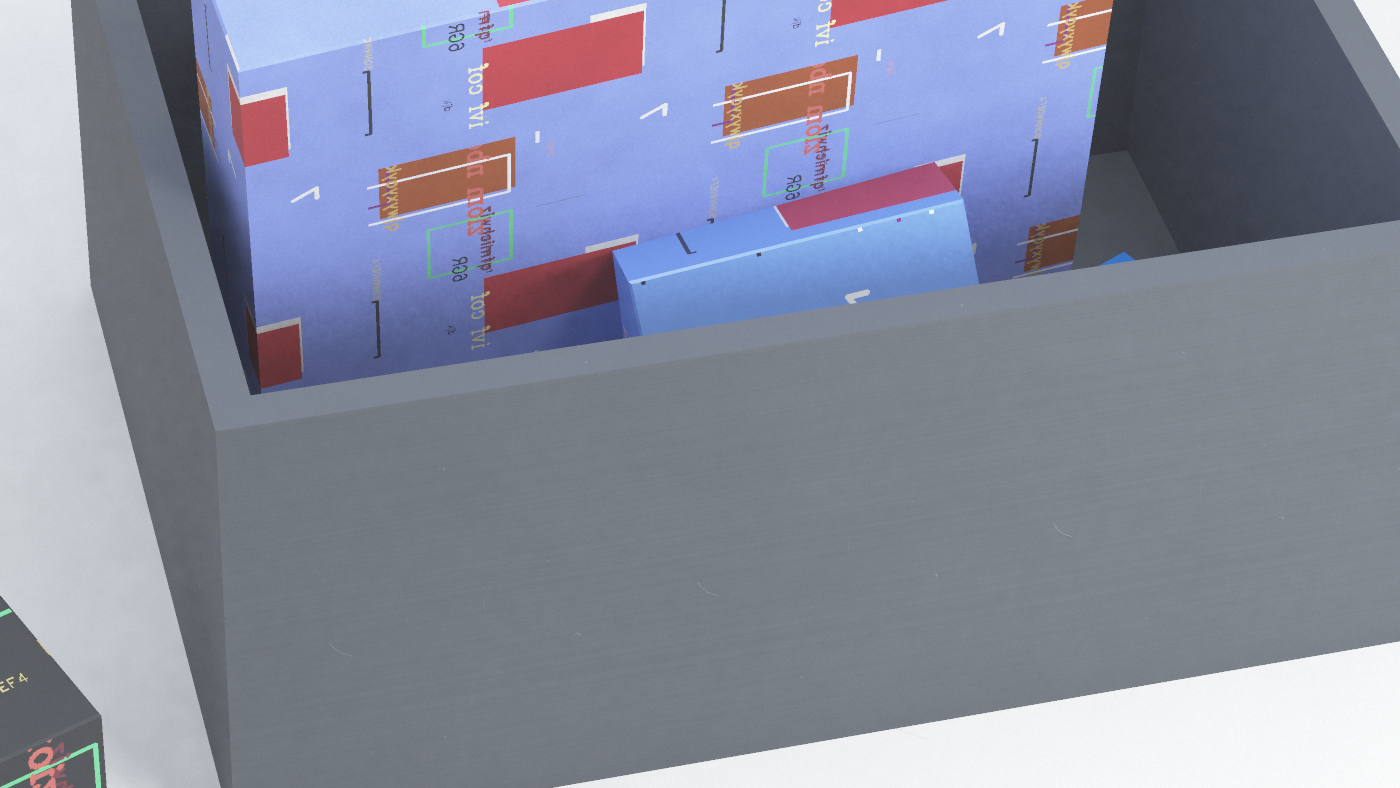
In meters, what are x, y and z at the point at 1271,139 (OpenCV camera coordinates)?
(0.184, -0.082, 1.529)

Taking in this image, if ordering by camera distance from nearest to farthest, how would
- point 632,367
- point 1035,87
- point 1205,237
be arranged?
point 632,367 < point 1035,87 < point 1205,237

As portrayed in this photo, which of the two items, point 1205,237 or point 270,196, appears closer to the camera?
point 270,196

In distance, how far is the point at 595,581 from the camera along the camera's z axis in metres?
1.39

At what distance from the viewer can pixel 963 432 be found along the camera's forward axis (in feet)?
4.56

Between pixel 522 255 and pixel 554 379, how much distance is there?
0.349ft

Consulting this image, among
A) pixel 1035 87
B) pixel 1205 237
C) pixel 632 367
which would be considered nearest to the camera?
pixel 632 367

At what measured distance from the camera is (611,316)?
1470mm

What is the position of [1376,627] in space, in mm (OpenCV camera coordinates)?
(214, 74, 1499)

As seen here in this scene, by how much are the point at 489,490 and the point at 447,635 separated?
0.189 ft

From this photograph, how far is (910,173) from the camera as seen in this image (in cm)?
145.6

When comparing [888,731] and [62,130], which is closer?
[888,731]

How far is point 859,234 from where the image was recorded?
142.3 cm

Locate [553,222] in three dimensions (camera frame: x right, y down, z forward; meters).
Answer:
(-0.044, -0.052, 1.423)

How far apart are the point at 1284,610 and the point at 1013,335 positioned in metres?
0.17

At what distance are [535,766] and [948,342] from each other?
192 millimetres

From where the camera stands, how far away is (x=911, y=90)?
1430mm

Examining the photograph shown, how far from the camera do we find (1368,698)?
148.8 cm

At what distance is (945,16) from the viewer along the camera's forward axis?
140.7cm

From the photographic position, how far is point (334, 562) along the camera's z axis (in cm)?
135.8

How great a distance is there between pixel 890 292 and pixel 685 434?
0.10 metres

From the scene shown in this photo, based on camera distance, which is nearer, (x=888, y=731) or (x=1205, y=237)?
(x=888, y=731)

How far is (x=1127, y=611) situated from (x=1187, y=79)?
0.23 metres
